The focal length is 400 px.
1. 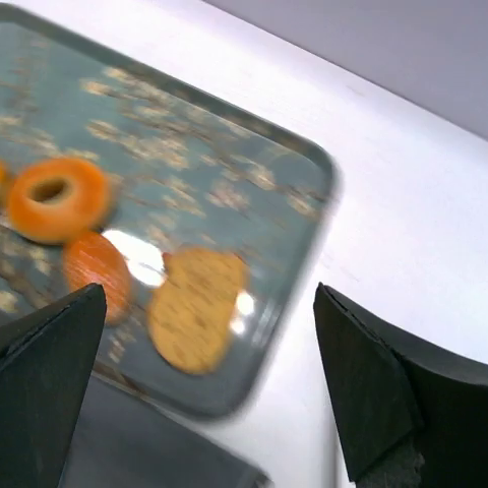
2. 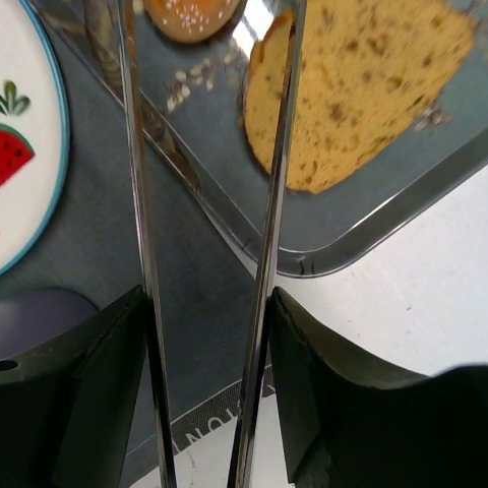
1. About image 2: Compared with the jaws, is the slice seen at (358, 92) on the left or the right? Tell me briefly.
From what I can see, right.
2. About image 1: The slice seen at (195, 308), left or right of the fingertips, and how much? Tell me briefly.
Roughly 2.2cm to the left.
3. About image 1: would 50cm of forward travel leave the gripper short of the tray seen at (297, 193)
No.
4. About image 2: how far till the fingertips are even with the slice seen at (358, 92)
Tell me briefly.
About 10.0cm along the axis.
